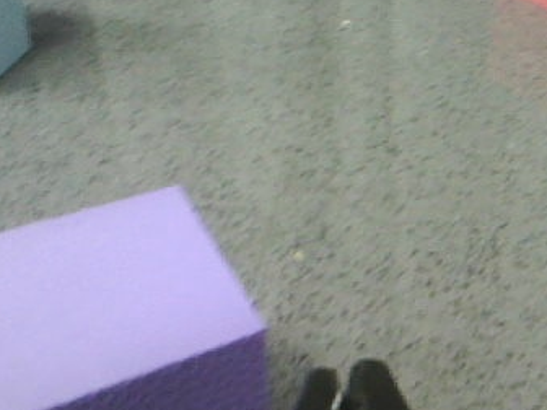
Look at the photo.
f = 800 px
Which of the purple cube at column 98, row 375 or the spot at column 144, row 183 is the shorter distance from the camera?
(A) the spot at column 144, row 183
(B) the purple cube at column 98, row 375
(B)
Please report the distance between the lens and the spot at column 165, row 370.
(A) 1.375 metres
(B) 0.340 metres
(C) 0.684 metres
(D) 0.169 metres
(D)
From where this photo was taken, how far away is the spot at column 21, row 218?
(A) 0.560 metres
(B) 0.308 metres
(B)
From the camera, how far is the spot at column 487, row 122?
(A) 0.155 metres
(B) 0.545 metres
(C) 0.236 metres
(D) 0.358 metres
(D)
I'd like the distance from the camera to the spot at column 295, row 155.
(A) 0.339 metres
(B) 0.665 metres
(A)
Could you estimate how far the spot at column 407, row 267 is from the camera?
(A) 0.280 metres
(B) 0.458 metres
(C) 0.749 metres
(A)
